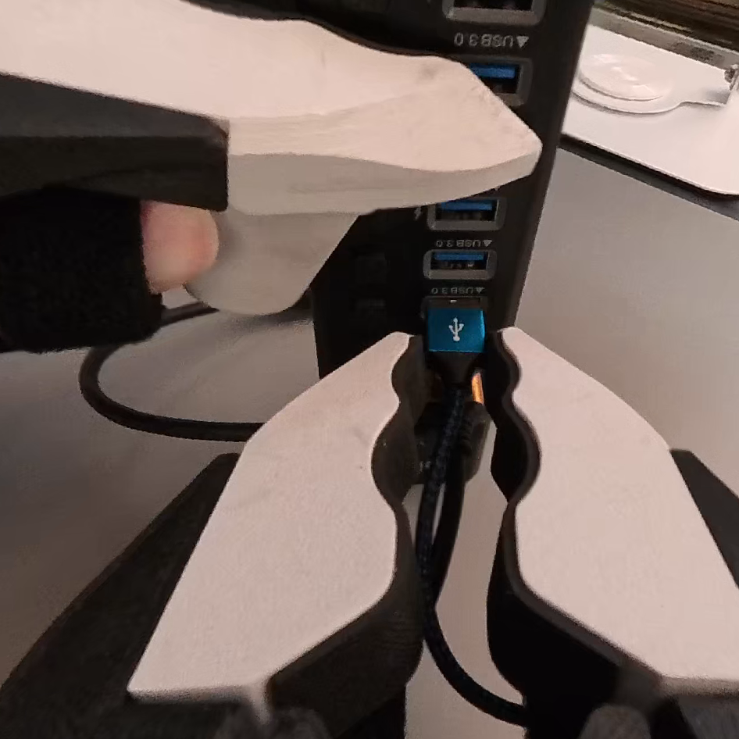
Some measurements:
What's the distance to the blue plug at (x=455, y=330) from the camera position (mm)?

Looks like 135 millimetres.

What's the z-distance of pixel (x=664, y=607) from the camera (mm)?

Roughly 67 millimetres from the viewpoint.

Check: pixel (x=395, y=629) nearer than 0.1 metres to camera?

Yes

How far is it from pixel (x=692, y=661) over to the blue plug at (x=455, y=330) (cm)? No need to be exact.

Just about 9 centimetres.

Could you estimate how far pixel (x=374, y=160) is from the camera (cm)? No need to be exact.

Around 9 centimetres.

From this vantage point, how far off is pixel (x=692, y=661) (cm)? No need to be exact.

It's about 6 centimetres away.

